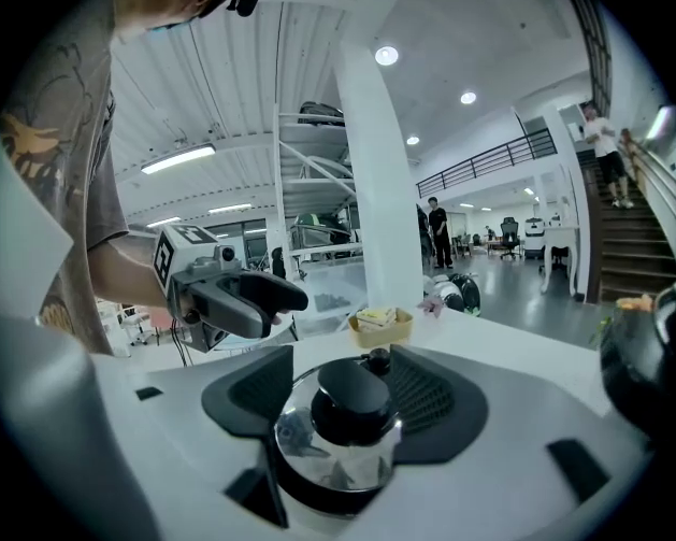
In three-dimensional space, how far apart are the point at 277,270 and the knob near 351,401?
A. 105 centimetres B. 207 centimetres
B

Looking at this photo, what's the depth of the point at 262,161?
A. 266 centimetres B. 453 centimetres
A

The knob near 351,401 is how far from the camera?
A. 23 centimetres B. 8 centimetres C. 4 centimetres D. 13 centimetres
D

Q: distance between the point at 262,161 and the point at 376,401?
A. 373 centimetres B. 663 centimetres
A

